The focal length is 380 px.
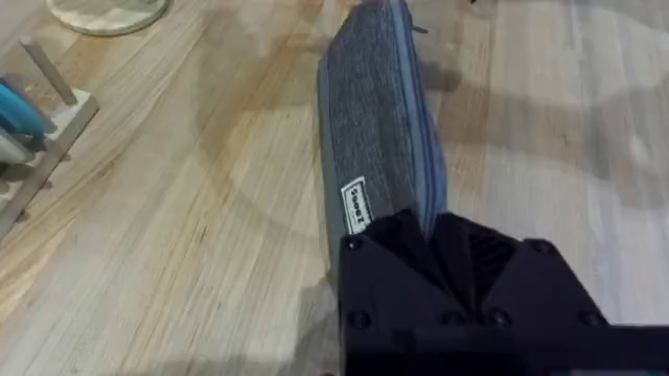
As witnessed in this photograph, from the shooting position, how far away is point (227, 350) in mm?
229

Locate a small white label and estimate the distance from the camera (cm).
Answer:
(356, 205), 23.5 cm

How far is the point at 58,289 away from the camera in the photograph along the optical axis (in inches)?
9.12

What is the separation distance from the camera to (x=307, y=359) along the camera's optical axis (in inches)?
9.14

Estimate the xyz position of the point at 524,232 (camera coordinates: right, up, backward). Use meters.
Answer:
(0.150, -0.032, -0.297)

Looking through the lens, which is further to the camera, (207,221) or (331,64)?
(331,64)

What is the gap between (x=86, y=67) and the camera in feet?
1.031

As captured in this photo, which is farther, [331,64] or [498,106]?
[498,106]

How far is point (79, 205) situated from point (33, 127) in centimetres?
5.6

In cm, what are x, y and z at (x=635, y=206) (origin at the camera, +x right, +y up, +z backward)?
(25.8, -1.2, -32.3)

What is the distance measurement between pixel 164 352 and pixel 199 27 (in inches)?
11.03

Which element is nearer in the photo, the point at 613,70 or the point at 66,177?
the point at 66,177

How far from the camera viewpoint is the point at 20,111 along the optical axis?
0.217 m

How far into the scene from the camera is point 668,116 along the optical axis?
384 millimetres

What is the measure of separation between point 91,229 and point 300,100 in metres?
0.184

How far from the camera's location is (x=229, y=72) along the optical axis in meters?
0.333

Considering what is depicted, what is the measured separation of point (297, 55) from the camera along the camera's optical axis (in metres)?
0.353

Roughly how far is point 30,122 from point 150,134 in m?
0.076
